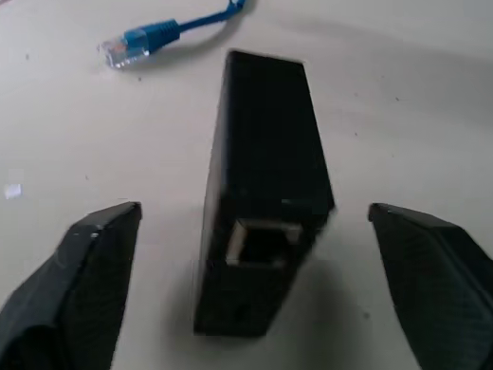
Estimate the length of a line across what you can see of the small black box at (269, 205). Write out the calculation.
Physical size ≈ 8.1 cm
Edge pixels: (252, 337), (288, 59)
Apparent size = √((288 − 252)² + (337 − 59)²) = 280 px
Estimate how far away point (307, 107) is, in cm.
9.8
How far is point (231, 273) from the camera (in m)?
0.09
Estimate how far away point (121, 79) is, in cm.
18.3
